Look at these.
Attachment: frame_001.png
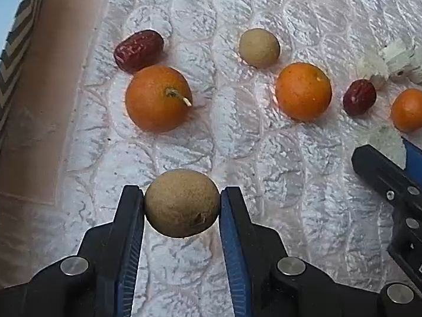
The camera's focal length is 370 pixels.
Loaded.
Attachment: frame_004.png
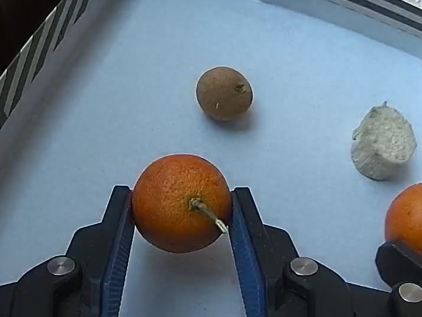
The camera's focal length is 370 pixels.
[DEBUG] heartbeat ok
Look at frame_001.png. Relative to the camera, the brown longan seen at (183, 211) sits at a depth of 111 mm.
